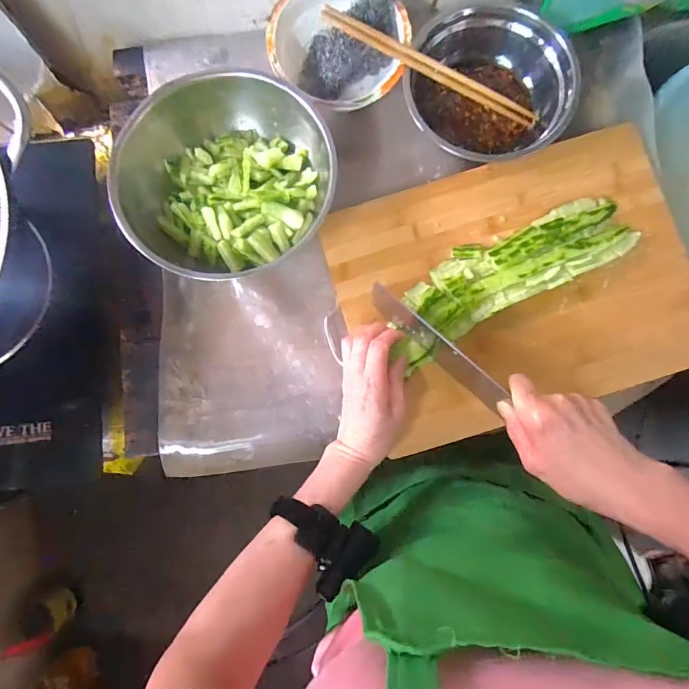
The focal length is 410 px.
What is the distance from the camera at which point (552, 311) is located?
44.5 cm

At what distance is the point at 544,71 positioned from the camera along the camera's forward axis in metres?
0.453

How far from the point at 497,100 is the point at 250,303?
14.23 inches

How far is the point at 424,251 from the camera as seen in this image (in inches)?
18.14

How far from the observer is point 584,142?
1.506ft

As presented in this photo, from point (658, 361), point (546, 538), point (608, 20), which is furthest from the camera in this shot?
point (608, 20)

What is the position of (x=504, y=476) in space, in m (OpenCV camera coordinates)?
(0.166, 0.137, 0.427)

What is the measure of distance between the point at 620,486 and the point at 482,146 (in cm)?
38.5

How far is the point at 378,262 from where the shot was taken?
1.501 ft

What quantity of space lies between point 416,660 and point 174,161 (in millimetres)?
495

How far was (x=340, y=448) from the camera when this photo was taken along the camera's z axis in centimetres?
40.5

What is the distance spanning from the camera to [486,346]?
17.68 inches

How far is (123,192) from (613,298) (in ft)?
1.712

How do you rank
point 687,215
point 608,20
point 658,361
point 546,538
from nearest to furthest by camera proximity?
1. point 546,538
2. point 658,361
3. point 608,20
4. point 687,215

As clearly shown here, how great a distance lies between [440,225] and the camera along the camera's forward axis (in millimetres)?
460

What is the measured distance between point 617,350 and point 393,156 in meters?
0.330

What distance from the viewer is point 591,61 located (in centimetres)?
50.6

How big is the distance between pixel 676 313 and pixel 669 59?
1.176 ft

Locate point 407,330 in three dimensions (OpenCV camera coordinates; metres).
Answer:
(0.065, -0.014, 0.425)

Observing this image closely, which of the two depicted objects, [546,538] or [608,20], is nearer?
[546,538]

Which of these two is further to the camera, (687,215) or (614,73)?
(687,215)

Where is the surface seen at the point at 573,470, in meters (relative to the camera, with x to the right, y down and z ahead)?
(0.171, 0.094, 0.308)

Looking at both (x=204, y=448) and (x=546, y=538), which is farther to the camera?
(x=204, y=448)
